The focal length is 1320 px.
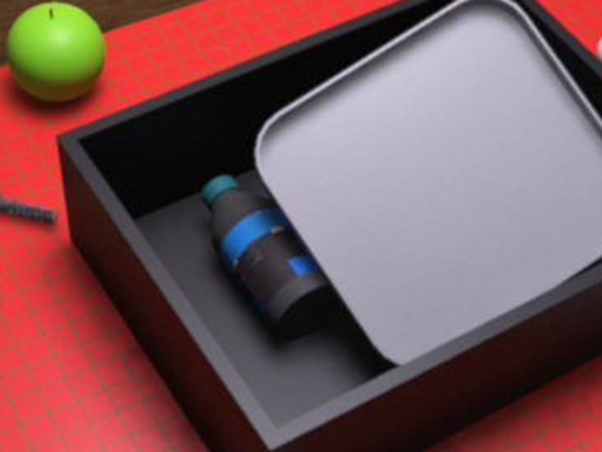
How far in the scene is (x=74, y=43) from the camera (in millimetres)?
1090

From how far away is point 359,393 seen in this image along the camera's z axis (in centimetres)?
83.0

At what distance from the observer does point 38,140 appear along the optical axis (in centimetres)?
111.2

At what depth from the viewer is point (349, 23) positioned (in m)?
1.046

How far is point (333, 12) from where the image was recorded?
1.232m

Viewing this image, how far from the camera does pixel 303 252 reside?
0.976m

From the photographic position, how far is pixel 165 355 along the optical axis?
0.931 m

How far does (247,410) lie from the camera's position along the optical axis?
818 mm
